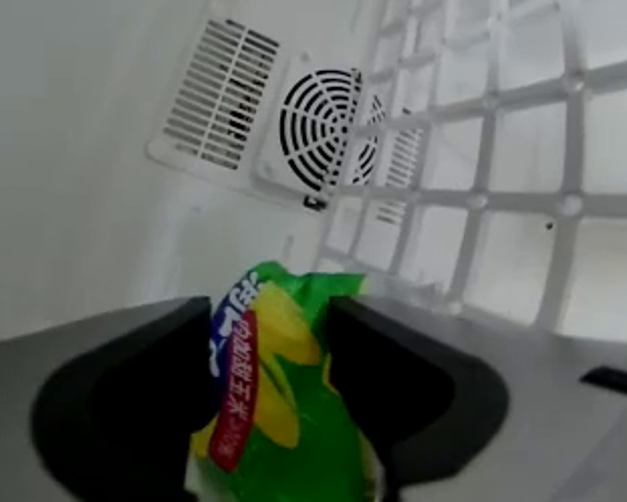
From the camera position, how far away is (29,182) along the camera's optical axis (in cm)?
12.0

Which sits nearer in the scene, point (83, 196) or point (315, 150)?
point (83, 196)

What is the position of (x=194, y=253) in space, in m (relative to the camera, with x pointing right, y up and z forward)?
(-0.066, -0.003, 0.166)

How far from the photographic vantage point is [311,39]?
0.526ft

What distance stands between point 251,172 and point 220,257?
0.052 m

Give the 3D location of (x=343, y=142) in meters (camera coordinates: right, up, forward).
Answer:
(0.020, 0.066, 0.180)

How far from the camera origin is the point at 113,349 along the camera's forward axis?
0.064 metres

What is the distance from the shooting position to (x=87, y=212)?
137mm

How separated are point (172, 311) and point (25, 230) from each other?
0.123 m

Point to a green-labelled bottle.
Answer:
(289, 438)

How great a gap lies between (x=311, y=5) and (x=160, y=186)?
153mm

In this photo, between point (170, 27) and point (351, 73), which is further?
point (351, 73)

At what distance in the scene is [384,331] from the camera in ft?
0.277

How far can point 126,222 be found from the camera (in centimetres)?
14.7

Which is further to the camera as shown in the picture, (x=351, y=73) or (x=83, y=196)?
(x=351, y=73)

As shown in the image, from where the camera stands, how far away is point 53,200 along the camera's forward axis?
12.8cm

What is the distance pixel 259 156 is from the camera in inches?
6.52

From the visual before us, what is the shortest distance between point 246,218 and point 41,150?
125mm
